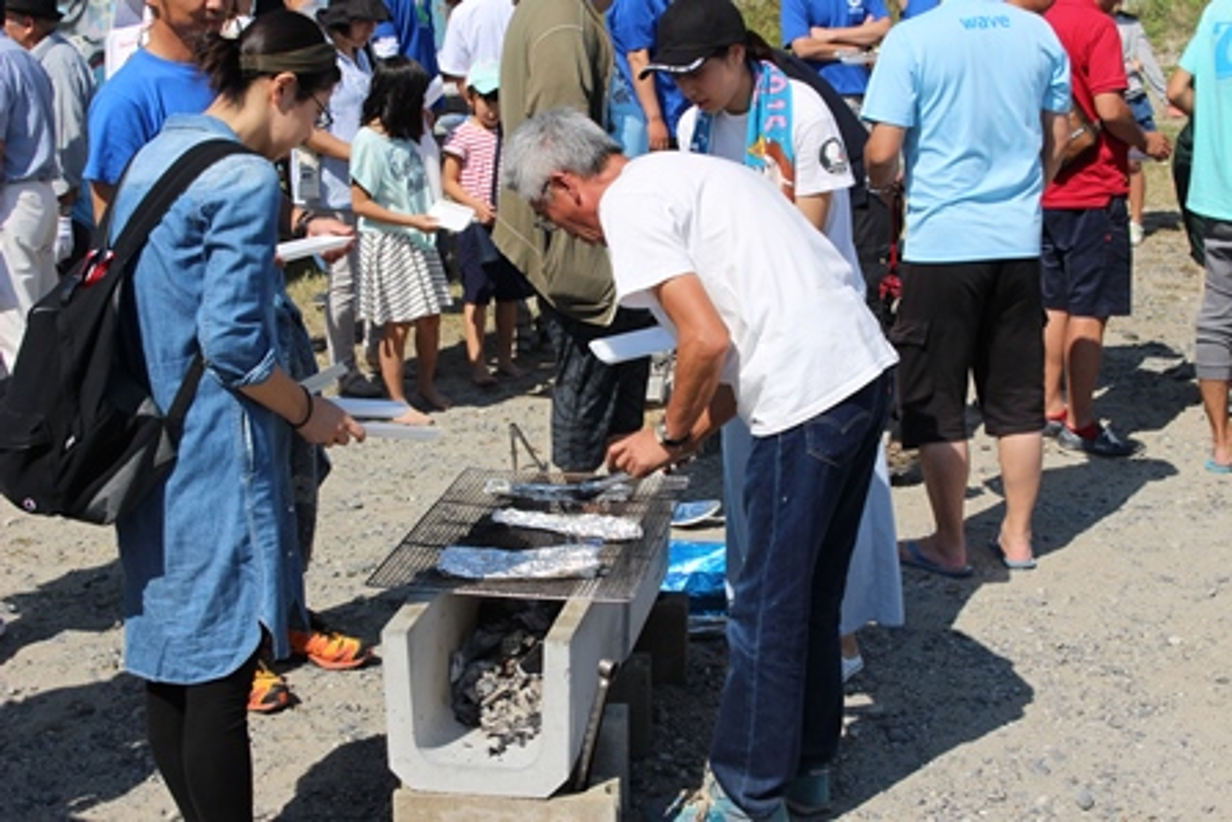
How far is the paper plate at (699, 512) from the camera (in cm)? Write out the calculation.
Endpoints: (672, 516), (721, 511)
Physical size ≈ 19.0 cm
Size in the image = √((721 - 672)² + (516 - 511)²) = 49 px
Focal length ≈ 1580 px
Distance from the camera = focal length · physical size / size in the image = 1580 · 19.0 / 49 = 612.7 cm
